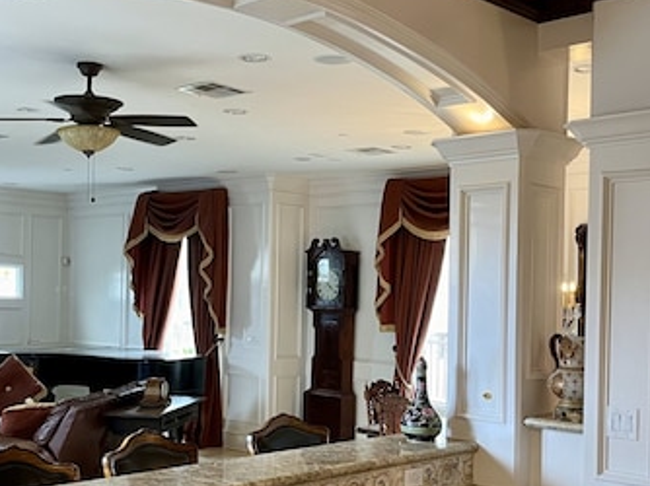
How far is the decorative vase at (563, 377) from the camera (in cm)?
385.2
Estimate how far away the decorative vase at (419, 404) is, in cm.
390.8
